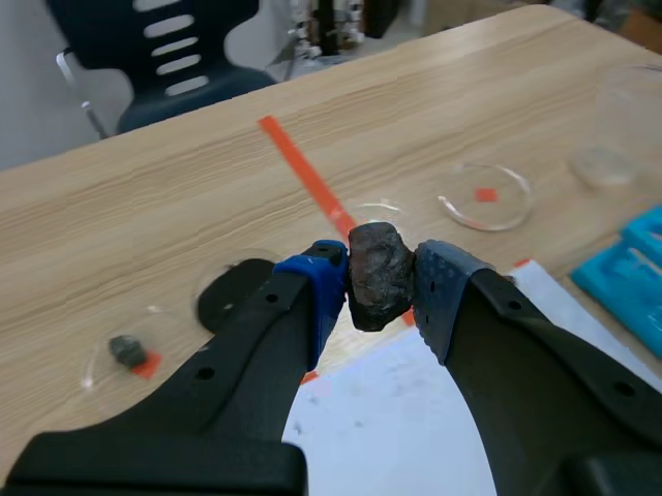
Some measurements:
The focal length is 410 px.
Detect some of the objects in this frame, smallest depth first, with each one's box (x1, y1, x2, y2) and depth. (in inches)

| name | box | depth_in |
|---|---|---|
| blue plastic object | [273, 241, 349, 371] | 4.9 |
| white paper | [283, 262, 662, 496] | 11.2 |
| orange tape strip | [131, 350, 161, 380] | 12.2 |
| blue plastic object | [571, 241, 662, 358] | 12.8 |
| clear petri dish | [80, 307, 212, 421] | 12.9 |
| black oval object | [195, 258, 274, 334] | 13.9 |
| clear petri dish | [191, 249, 282, 333] | 14.0 |
| clear petri dish | [348, 198, 421, 251] | 16.0 |
| clear petri dish | [439, 162, 533, 231] | 16.3 |
| orange tape strip | [475, 188, 499, 203] | 16.3 |
| orange tape strip | [259, 116, 415, 326] | 16.8 |
| dark blue chair | [46, 0, 275, 133] | 34.0 |

